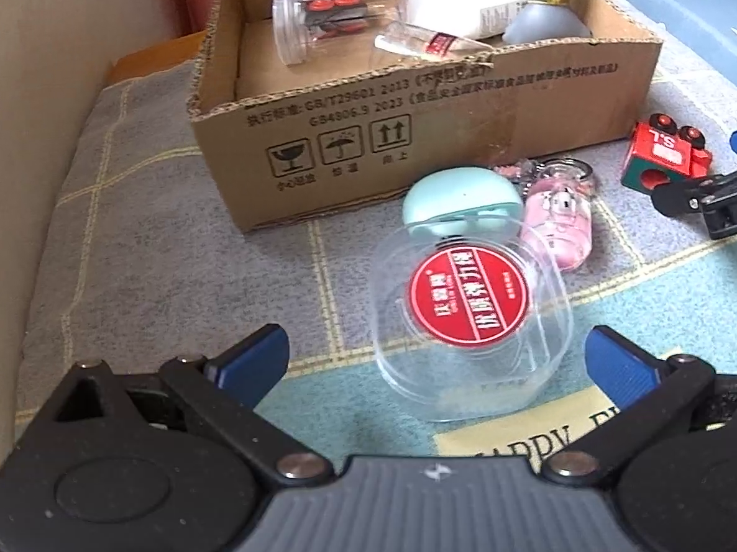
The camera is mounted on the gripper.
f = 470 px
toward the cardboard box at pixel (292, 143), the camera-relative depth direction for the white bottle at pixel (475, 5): closer
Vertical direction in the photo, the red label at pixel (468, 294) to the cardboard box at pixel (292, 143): up.
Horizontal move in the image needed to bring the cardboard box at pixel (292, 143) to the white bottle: right.
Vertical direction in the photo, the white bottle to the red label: down.
